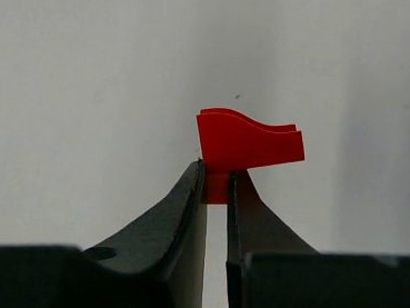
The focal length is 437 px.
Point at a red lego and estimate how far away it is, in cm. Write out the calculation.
Position in the image: (249, 141)
Edges: (202, 157), (303, 143)
Apparent size = √((303 − 202)² + (157 − 143)²) = 102 px
Physical size ≈ 3.3 cm
Distance = focal length × physical size ÷ apparent size = 437 × 3.3 ÷ 102 = 14.1 cm
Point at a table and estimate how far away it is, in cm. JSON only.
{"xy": [49, 17], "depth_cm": 45.1}
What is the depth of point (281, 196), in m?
0.357
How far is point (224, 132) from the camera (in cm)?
14.0
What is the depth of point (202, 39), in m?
0.404
